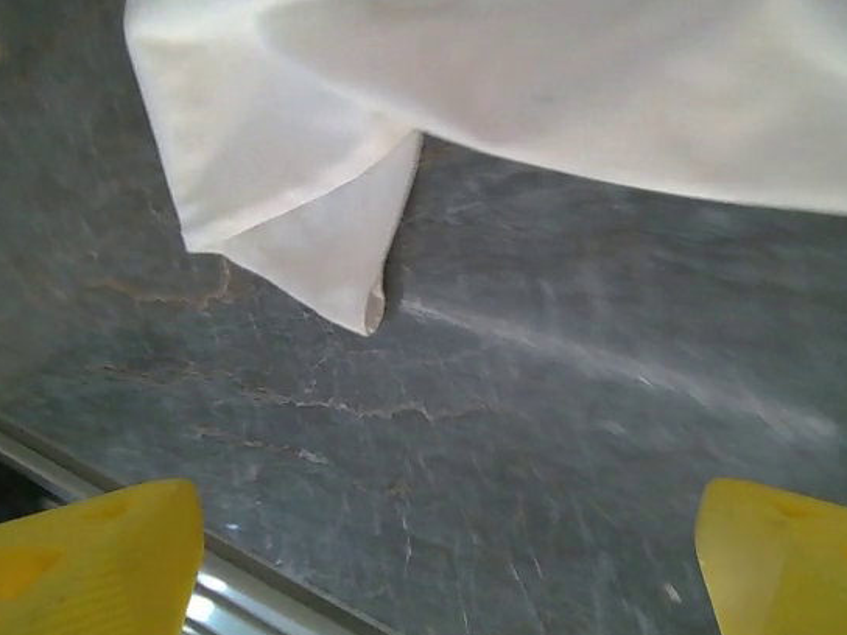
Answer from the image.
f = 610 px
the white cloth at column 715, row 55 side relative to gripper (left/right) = Right
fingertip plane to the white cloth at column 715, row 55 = 0.07 meters
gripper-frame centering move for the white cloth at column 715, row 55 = 0.06 meters to the right, then 0.06 meters up
